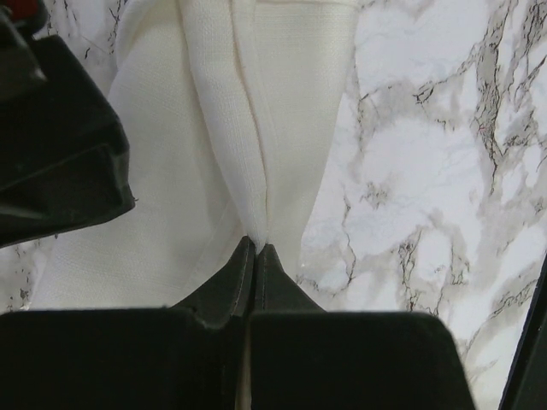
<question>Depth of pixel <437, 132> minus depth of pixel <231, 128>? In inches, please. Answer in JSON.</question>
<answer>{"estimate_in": 2.1}</answer>
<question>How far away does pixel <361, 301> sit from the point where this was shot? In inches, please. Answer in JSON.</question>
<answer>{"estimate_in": 8.0}</answer>
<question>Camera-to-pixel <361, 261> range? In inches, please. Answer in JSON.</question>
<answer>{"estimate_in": 7.8}</answer>
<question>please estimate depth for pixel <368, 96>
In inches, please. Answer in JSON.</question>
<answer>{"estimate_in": 6.9}</answer>
